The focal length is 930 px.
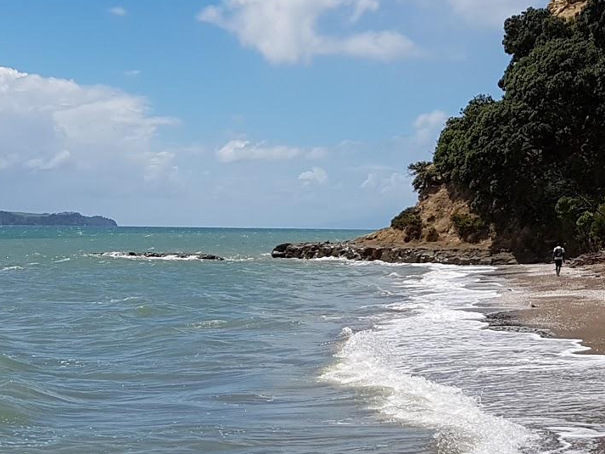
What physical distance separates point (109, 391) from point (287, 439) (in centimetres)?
659

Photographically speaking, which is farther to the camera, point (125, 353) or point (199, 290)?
point (199, 290)

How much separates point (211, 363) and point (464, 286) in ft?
93.3

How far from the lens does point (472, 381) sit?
20373 millimetres

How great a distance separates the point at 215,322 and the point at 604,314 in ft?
44.9

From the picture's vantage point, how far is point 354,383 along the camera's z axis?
20.8 m

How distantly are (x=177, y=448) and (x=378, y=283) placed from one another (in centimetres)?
4173

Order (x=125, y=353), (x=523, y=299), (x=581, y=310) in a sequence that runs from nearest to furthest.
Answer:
(x=125, y=353) → (x=581, y=310) → (x=523, y=299)

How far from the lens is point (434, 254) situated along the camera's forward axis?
75.3m

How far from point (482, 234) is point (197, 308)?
142 ft

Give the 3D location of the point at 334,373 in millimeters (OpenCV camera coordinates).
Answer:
(779, 3584, 22408)

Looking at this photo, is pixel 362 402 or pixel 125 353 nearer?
pixel 362 402

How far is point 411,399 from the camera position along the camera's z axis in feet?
61.0

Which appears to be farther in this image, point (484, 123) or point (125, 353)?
point (484, 123)

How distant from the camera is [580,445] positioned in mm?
14305

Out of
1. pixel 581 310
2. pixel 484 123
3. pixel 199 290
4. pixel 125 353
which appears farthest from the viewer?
pixel 484 123

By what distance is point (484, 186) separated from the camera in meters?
71.6

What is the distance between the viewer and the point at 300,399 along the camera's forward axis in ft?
63.4

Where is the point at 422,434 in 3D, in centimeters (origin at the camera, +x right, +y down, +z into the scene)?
(203, 351, 1556)

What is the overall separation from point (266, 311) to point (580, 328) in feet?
47.6

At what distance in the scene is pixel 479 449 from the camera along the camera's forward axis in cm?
1436

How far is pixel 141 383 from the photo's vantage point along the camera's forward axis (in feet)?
70.8

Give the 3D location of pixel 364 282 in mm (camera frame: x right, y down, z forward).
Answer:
(3784, 3455, 57352)
